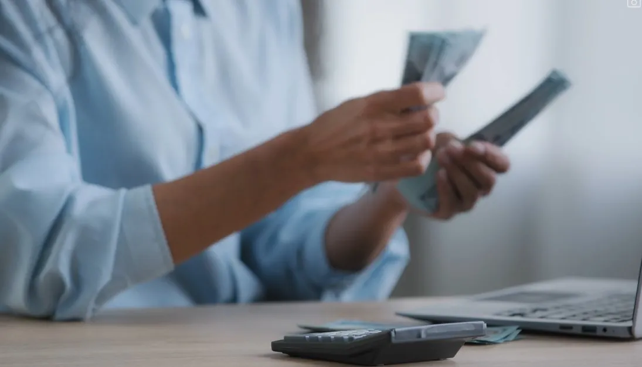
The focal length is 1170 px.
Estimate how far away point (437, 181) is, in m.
0.996
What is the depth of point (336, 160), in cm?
90.5
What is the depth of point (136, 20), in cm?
102.8
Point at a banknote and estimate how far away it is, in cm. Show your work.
Location: (488, 133)
Opposite edges: (407, 200), (565, 77)
Apparent span = √((565 − 407)² + (200 − 77)²) = 200 px
Real span ≈ 16.1 cm
Distance from the camera = focal length × real span ÷ apparent span = 1170 × 16.1 ÷ 200 = 94.2 cm
